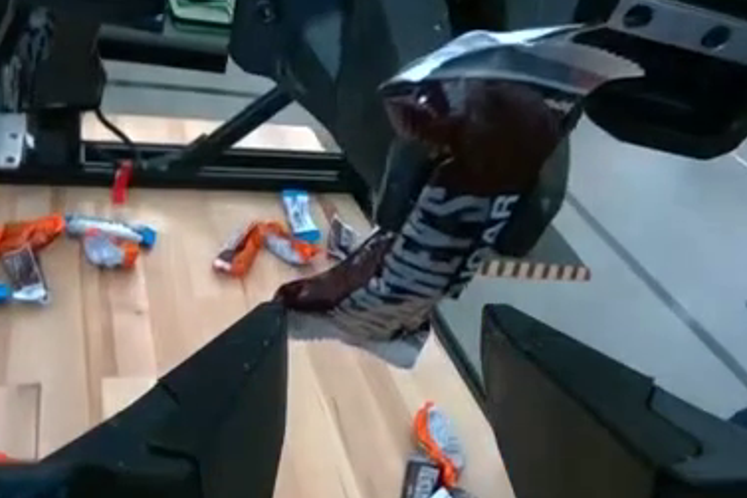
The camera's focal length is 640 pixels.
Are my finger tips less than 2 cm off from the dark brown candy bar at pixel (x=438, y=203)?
No.
